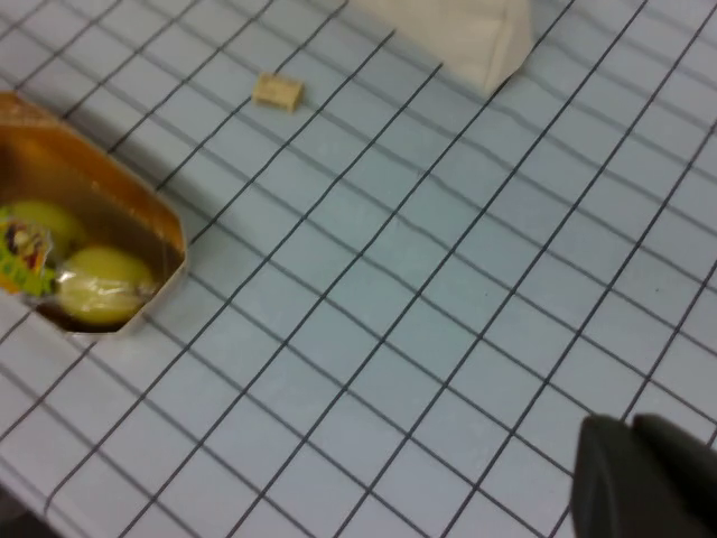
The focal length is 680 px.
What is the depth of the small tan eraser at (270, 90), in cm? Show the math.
Physical size ~ 3.5 cm
Edges: (254, 86), (300, 97)
Apparent size = sqrt((300 - 254)**2 + (97 - 86)**2) = 47 px
Depth = focal length * physical size / apparent size = 680 * 3.5 / 47 = 50.6 cm
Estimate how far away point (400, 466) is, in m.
0.403
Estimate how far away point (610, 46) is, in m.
0.534
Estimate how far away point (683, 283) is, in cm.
45.3
